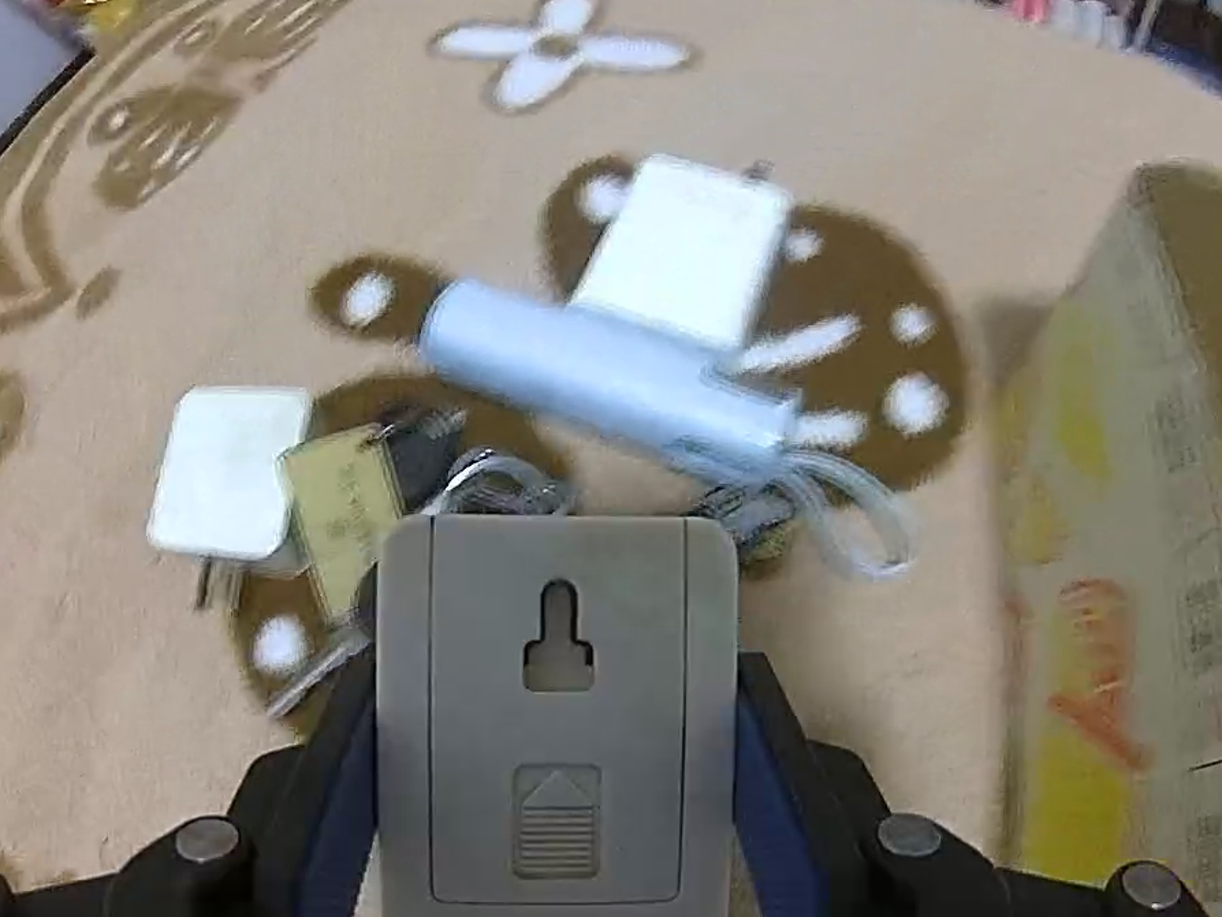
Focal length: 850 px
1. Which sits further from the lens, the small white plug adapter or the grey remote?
the small white plug adapter
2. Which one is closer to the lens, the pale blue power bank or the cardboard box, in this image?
the cardboard box
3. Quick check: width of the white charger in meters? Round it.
0.05 meters
